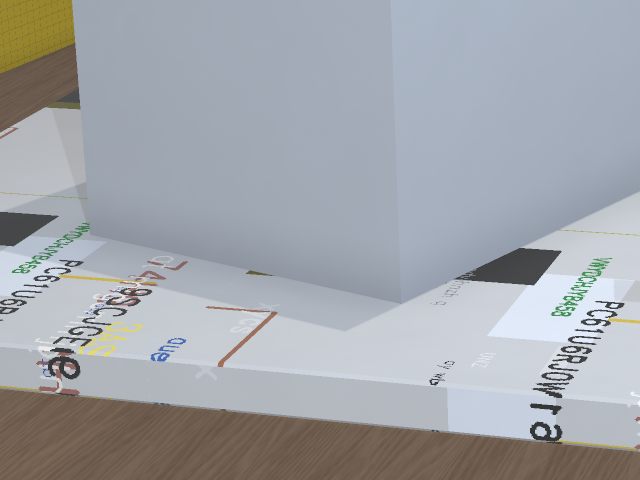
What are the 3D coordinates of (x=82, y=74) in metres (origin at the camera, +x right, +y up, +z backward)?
(-0.155, 0.108, -1.519)

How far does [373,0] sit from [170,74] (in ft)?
0.58

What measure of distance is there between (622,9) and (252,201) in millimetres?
287

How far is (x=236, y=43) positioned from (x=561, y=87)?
0.719 feet

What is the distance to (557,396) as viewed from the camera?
125.0cm

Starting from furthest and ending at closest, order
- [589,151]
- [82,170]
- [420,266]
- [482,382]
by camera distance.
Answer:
[82,170], [589,151], [420,266], [482,382]

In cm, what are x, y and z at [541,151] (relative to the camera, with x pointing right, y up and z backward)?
(14.2, 5.7, -149.1)

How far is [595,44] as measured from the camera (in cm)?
152.1

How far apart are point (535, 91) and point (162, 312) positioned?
27.8 centimetres

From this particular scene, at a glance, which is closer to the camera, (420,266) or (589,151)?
(420,266)

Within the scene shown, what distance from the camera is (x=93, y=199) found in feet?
5.07

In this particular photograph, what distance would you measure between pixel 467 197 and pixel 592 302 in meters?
0.11

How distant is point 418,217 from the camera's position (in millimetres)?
1397

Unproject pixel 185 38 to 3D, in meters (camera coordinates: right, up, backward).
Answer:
(-0.084, 0.125, -1.452)

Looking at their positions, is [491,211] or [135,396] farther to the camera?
[491,211]

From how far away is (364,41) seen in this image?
136.1 cm

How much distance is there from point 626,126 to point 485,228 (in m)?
0.17

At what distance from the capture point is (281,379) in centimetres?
130.5

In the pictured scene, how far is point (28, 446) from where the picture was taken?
9.301 ft

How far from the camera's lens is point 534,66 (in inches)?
57.83

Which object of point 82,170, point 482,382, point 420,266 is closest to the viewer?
point 482,382

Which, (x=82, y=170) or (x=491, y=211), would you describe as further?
(x=82, y=170)

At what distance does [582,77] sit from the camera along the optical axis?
1515mm
